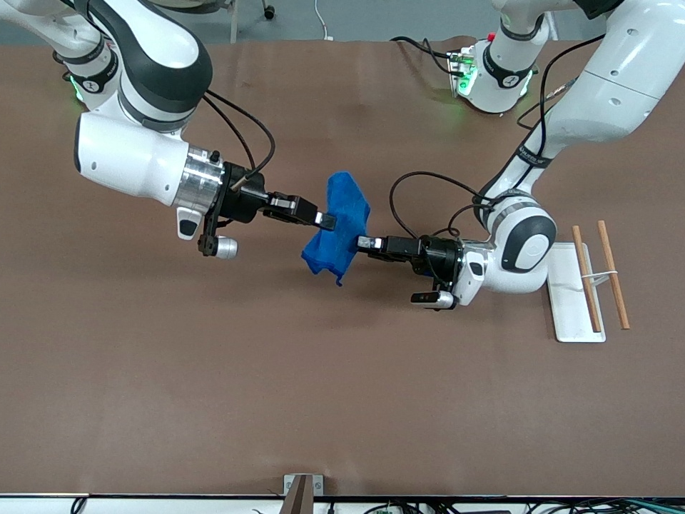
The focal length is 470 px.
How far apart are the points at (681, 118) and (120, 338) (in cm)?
157.7
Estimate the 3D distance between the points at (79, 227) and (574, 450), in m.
1.256
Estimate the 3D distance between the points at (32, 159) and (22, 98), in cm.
21.2
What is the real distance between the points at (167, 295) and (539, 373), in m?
0.873
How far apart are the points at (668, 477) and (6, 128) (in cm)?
180.4
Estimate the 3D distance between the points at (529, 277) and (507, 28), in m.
0.605
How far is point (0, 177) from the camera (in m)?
1.244
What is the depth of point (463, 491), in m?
0.959
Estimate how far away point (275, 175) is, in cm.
122.8
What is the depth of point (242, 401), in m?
1.031
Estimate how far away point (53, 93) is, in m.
1.336
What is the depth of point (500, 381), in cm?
103.2
